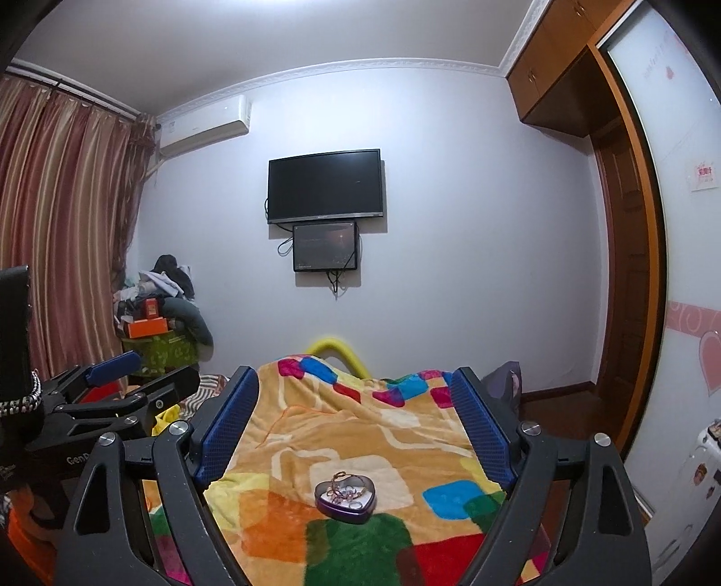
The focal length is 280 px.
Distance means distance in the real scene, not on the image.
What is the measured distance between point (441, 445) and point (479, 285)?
127.7 cm

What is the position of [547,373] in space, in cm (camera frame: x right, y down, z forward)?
(142.9, 54.9, 160.3)

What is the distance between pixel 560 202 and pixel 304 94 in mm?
1984

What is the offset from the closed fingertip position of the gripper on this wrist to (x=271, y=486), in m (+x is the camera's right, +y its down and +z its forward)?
(-0.136, 0.281, 0.250)

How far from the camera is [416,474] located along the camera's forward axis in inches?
17.32

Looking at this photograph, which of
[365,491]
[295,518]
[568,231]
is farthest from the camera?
[568,231]

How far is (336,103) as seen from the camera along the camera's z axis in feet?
5.22

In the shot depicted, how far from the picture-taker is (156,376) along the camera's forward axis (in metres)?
1.45

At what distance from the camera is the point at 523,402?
1644 millimetres

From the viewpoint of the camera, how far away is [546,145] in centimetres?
142.9

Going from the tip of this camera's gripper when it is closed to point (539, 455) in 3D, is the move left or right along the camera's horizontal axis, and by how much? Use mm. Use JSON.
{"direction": "right", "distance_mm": 68}

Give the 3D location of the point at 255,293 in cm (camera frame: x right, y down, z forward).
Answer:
(-63.8, -3.5, 179.1)

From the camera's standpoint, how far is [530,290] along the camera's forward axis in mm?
1566

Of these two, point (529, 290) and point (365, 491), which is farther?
point (529, 290)

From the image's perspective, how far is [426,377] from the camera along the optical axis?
979 millimetres

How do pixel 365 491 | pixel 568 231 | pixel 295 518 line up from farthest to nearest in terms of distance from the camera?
pixel 568 231
pixel 365 491
pixel 295 518

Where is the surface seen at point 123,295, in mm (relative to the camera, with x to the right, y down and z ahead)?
(-1732, -22, 1595)

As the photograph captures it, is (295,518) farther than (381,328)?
No

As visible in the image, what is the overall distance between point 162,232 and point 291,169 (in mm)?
1218

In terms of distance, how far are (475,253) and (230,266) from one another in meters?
1.62

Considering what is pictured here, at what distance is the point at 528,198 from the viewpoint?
1502mm

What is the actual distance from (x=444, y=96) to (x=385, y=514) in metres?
2.18

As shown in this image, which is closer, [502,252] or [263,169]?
[502,252]

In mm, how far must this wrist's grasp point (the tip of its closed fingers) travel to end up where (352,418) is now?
611

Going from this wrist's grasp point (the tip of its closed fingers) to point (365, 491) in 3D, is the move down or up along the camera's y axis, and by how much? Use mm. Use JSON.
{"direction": "down", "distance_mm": 288}

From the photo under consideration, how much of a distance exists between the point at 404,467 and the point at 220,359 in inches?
69.97

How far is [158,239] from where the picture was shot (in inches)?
73.12
